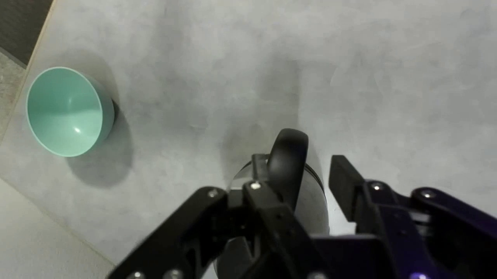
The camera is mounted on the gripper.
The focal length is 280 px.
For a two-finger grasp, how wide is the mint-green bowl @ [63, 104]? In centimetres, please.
Around 15.9 centimetres.

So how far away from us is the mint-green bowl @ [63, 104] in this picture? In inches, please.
Around 21.4 inches.

